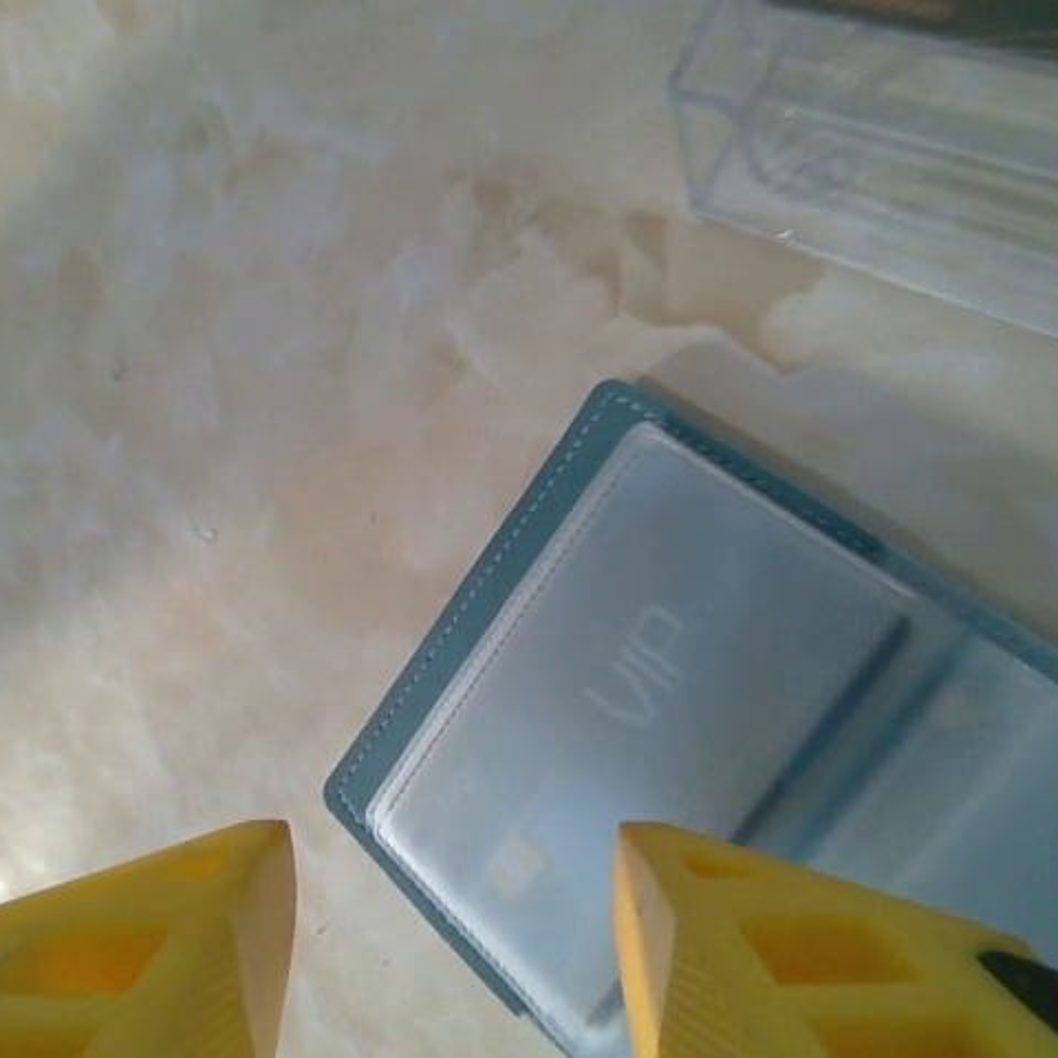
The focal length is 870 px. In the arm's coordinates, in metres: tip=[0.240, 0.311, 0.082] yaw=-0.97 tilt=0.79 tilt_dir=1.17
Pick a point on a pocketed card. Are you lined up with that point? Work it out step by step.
Pocketed card: at (649, 684)
Where the gripper would land if lowered straight down: (631, 806)
Error right in the picture ≈ 0.005 m
Error up in the picture ≈ 0.021 m
Picture right, in the arm's axes = (cos(yaw), sin(yaw)) = (cos(-0.97), sin(-0.97)) = (0.565, -0.825)
Picture up, in the arm's axes = (-sin(yaw), cos(yaw)) = (0.825, 0.565)
Move = error right * picture right + error up * picture up = 0.005 * (0.565, -0.825) + 0.021 * (0.825, 0.565) = (0.020, 0.008) m
New position = tip + move = (0.240, 0.311) + (0.020, 0.008) = (0.260, 0.319) m
Distance to move = sqrt(0.020^2 + 0.008^2) = 0.022 m
Lined up (within 0.02 m)? 0.022 >= 0.02, so no
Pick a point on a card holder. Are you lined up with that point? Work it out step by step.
Card holder: at (472, 640)
Where the gripper would land if lowered straight down: (631, 806)
Error right in the picture ≈ -0.030 m
Error up in the picture ≈ 0.030 m
Picture right, in the arm's axes = (cos(yaw), sin(yaw)) = (cos(-0.97), sin(-0.97)) = (0.565, -0.825)
Picture up, in the arm's axes = (-sin(yaw), cos(yaw)) = (0.825, 0.565)
Move = error right * picture right + error up * picture up = -0.030 * (0.565, -0.825) + 0.030 * (0.825, 0.565) = (0.008, 0.042) m
New position = tip + move = (0.240, 0.311) + (0.008, 0.042) = (0.248, 0.353) m
Distance to move = sqrt(0.008^2 + 0.042^2) = 0.043 m
Lined up (within 0.02 m)? 0.043 >= 0.02, so no
